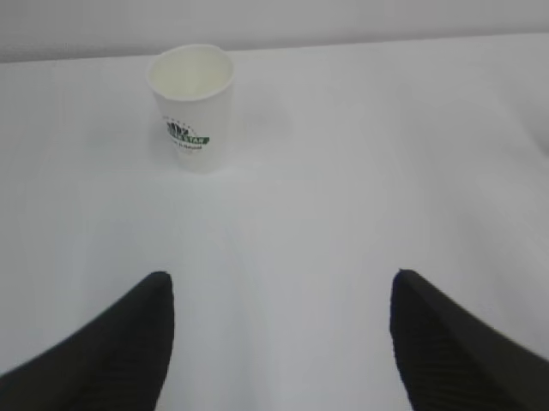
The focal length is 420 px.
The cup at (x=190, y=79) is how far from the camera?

around 0.460 m

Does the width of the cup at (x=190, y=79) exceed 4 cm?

yes

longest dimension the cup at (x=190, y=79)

around 0.130 m

